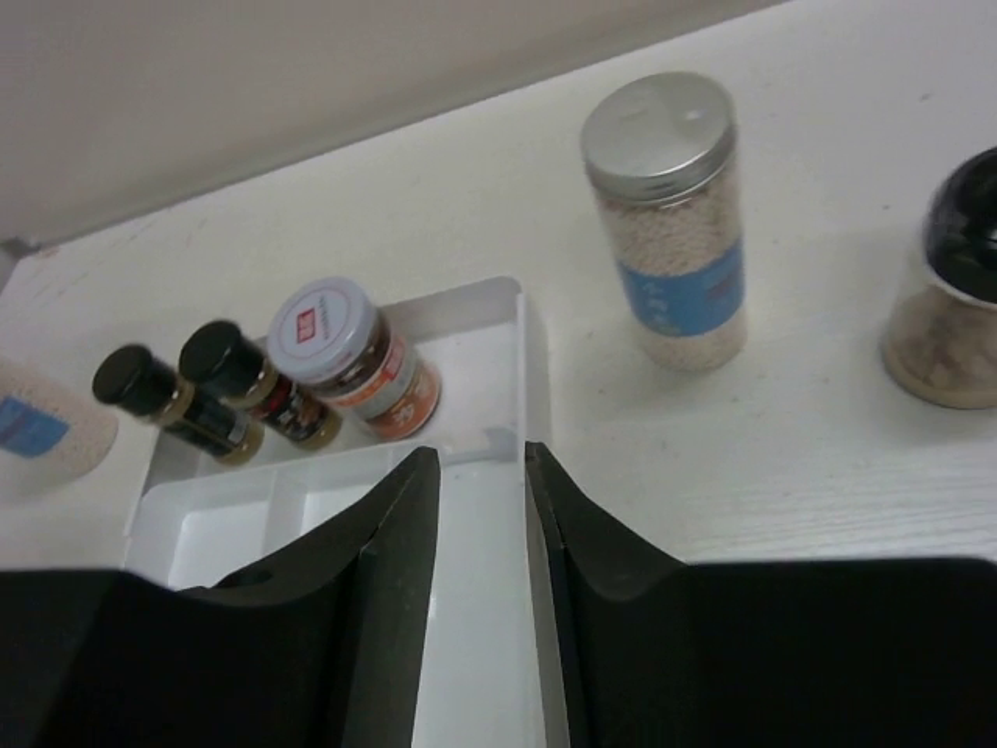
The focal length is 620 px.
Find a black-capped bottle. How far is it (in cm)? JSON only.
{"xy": [952, 296], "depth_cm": 22.7}
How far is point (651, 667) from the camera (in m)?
0.035
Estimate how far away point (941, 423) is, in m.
0.282
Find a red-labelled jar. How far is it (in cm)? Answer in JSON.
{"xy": [355, 368], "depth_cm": 32.3}
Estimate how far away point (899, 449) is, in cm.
28.4
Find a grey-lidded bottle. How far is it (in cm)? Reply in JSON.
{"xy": [675, 217], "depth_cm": 23.8}
